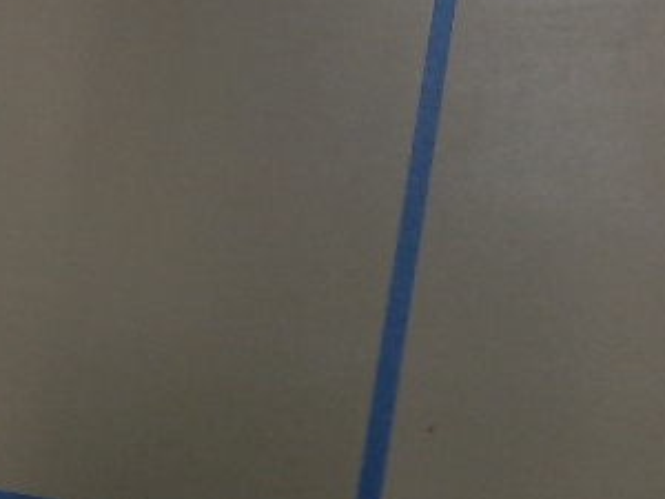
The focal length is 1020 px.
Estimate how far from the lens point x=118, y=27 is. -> 18.7 in
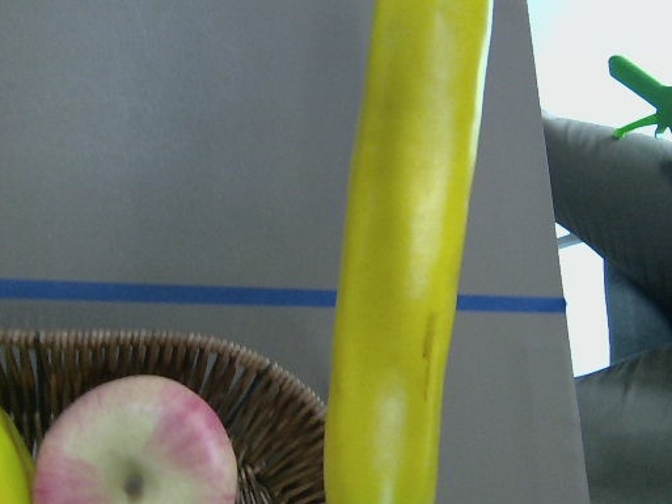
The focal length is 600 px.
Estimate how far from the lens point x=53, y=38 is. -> 13.9 in
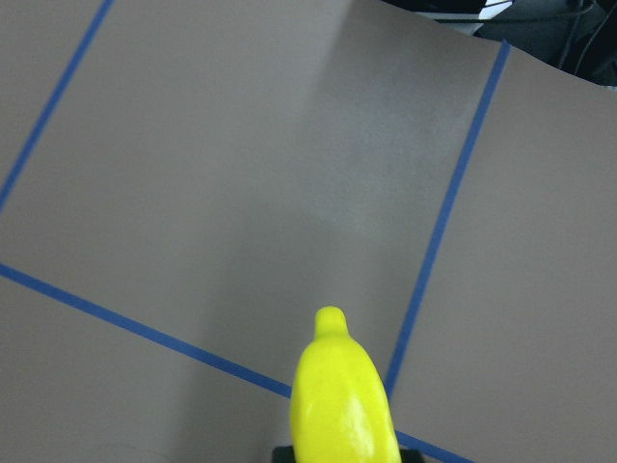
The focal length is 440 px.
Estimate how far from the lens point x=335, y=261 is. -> 17.0 in
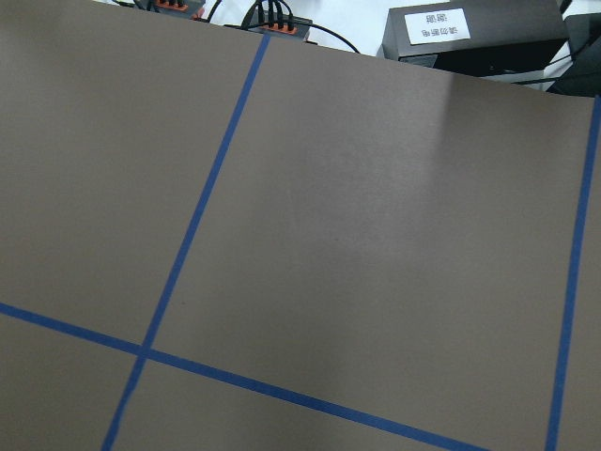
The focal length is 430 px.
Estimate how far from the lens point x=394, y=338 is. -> 17.0 in
